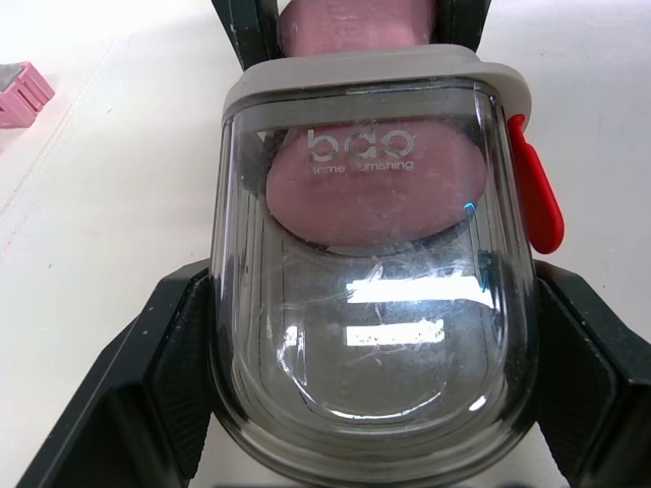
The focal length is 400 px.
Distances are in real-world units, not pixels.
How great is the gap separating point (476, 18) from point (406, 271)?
0.247ft

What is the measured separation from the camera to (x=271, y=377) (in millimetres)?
73

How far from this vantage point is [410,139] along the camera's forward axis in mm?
82

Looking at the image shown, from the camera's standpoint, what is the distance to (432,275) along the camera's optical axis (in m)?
0.077

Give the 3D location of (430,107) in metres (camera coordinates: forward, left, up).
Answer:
(0.083, -0.022, 0.029)

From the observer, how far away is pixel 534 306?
0.076 meters

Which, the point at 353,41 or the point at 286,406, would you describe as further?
the point at 353,41

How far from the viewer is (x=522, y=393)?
7.2 cm

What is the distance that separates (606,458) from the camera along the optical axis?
0.061 metres

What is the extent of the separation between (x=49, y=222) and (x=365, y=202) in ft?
0.508

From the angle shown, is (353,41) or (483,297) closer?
(483,297)

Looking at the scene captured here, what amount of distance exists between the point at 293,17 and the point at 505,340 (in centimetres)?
9.6

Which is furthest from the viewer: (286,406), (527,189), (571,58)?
(571,58)

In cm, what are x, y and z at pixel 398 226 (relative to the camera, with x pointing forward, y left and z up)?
(8.0, -1.5, 0.4)

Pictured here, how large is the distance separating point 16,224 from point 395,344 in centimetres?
18.0

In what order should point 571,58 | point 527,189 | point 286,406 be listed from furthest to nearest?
point 571,58 → point 527,189 → point 286,406

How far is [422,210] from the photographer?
3.15 inches

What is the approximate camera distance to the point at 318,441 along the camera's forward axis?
7.0 centimetres

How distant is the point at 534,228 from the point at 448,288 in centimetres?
3.4

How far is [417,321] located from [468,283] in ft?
0.041

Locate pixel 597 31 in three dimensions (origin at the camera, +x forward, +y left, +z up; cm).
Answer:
(18.1, -12.6, 9.9)

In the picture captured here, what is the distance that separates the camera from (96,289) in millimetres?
143

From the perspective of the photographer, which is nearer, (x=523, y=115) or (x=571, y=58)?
(x=523, y=115)
